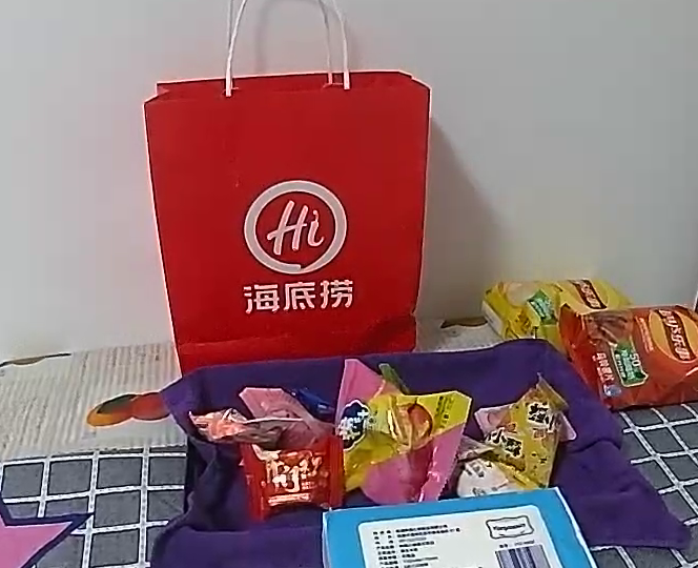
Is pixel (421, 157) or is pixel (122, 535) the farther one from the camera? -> Pixel (421, 157) is more distant.
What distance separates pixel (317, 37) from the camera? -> It's 0.595 m away.
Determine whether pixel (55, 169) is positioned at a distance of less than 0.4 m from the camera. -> nope
